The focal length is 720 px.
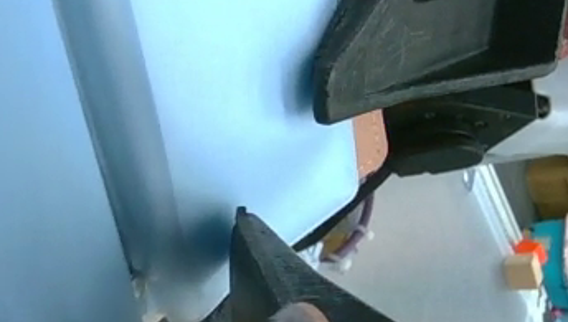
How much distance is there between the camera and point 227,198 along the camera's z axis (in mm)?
140

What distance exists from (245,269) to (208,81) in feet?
0.110

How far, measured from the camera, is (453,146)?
39.8 centimetres

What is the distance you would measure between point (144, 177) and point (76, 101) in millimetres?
20

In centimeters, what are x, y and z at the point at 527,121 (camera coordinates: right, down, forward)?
(12.2, -2.1, 39.5)

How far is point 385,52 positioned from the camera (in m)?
0.157

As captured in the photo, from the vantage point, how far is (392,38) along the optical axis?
158mm

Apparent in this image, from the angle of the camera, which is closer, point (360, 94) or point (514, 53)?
point (360, 94)

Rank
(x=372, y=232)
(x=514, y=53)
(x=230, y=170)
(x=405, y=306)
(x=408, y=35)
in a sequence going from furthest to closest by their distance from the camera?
(x=405, y=306) → (x=372, y=232) → (x=514, y=53) → (x=408, y=35) → (x=230, y=170)

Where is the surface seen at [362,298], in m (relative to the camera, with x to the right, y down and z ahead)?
(0.054, 0.099, 0.540)

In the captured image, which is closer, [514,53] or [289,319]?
[289,319]

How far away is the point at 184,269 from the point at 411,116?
0.915ft

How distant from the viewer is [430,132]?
0.398 meters

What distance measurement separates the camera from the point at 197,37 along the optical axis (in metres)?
0.121

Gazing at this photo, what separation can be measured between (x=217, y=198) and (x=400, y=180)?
517mm

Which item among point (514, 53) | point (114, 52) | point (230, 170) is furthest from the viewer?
point (514, 53)

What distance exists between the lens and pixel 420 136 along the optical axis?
400 mm

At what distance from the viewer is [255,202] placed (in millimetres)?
147

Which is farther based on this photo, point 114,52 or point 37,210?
point 114,52

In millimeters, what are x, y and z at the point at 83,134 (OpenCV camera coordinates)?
(-32, -4, 112)

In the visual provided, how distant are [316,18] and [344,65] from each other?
11mm

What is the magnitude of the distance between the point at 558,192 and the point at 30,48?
4500 mm

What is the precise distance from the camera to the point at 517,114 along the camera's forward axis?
1.282 feet
